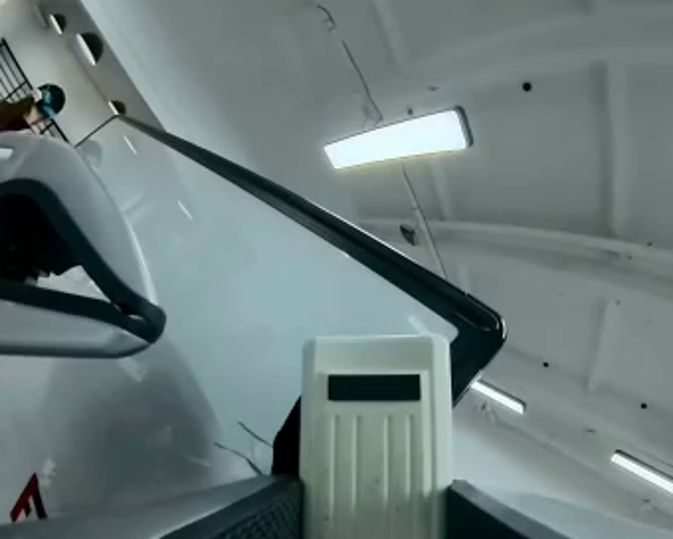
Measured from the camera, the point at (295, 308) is 0.167m away.
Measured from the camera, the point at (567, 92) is 1.397m away.
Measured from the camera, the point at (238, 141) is 3.228m away.
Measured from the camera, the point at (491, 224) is 2.211m away.
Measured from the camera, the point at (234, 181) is 0.289m away.
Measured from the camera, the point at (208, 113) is 3.006m away.
